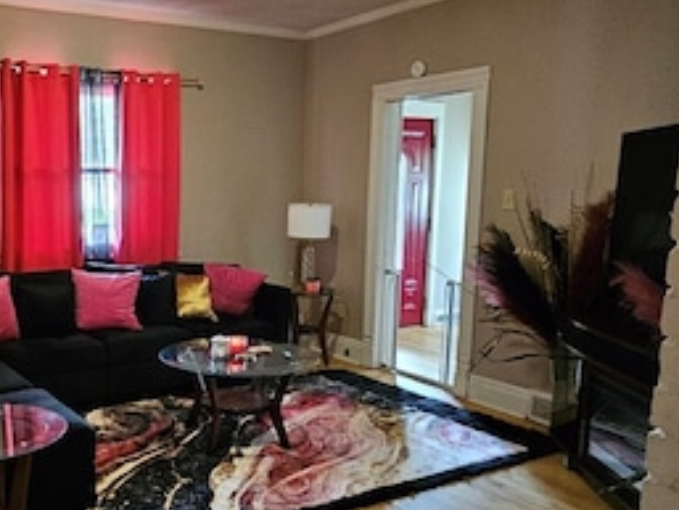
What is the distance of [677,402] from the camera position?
56.5 inches

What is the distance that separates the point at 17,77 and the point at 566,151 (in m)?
3.24

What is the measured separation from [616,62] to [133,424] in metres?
3.12

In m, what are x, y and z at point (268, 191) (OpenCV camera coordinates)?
(-0.59, -0.50, 6.04)

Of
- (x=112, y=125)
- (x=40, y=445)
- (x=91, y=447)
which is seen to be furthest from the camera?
(x=112, y=125)

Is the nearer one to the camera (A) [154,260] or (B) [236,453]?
(B) [236,453]

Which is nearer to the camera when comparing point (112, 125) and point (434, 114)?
point (112, 125)

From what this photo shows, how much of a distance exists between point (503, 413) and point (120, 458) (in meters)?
2.38

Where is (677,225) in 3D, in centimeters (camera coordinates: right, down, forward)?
(55, -4, 145)

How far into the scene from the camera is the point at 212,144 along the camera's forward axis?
18.6 feet

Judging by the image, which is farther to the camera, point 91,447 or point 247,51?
point 247,51

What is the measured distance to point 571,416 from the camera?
420cm

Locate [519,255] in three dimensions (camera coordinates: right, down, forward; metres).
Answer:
(0.89, 0.01, 4.31)

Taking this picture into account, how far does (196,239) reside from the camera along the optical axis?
566 cm

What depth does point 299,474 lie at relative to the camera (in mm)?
3502

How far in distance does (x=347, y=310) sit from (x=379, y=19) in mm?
2083

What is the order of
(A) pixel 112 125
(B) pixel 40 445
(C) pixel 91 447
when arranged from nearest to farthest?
(B) pixel 40 445 → (C) pixel 91 447 → (A) pixel 112 125

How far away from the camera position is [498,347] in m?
4.93

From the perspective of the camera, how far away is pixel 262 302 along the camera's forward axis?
5358 millimetres

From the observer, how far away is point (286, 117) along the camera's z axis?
6088 millimetres

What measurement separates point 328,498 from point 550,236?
1808 mm

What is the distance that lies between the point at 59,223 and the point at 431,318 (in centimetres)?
400

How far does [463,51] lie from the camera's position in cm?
501
